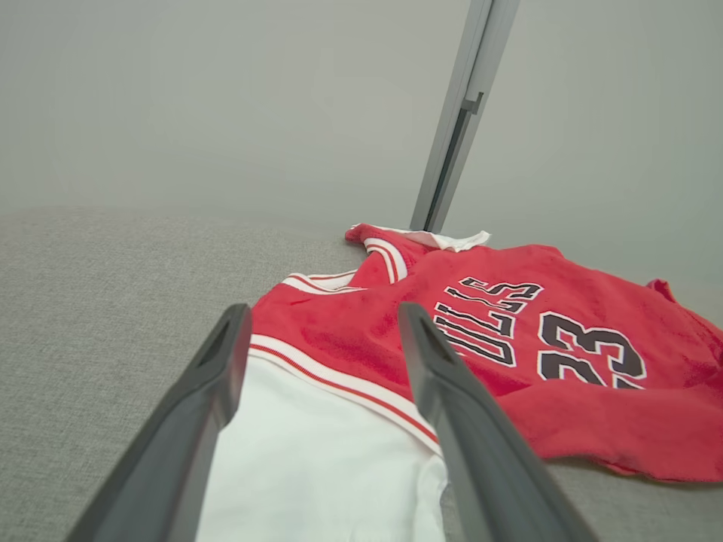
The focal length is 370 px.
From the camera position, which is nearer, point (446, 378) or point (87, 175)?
point (446, 378)

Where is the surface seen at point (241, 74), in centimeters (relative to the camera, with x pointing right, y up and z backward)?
(-19.7, 32.4, -60.8)

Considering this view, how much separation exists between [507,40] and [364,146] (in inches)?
10.82

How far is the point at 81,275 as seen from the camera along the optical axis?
0.274 metres

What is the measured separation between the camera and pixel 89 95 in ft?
1.986

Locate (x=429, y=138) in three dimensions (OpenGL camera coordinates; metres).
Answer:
(0.121, 0.236, -0.679)

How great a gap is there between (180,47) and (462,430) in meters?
0.713

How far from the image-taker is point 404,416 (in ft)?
0.652

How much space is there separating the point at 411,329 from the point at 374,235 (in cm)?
27.6

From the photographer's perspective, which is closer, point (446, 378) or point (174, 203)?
point (446, 378)

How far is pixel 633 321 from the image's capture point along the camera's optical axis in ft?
1.024

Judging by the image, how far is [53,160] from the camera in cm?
65.8

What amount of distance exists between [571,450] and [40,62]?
2.851ft

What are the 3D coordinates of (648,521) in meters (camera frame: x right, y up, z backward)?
(0.151, -0.132, -0.190)

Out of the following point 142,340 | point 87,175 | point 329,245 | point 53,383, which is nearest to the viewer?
point 53,383

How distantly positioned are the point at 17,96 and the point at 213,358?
83.0 centimetres

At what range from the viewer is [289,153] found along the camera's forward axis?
2.225 ft

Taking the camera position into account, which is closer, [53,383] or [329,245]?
[53,383]

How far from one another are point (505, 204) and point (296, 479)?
0.698 m

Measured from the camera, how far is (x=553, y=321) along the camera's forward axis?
31.0 centimetres

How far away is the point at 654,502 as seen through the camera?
7.86 inches

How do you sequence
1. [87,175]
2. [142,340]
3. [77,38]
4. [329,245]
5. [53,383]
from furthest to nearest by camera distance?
[87,175]
[77,38]
[329,245]
[142,340]
[53,383]

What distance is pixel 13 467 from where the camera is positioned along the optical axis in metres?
0.151
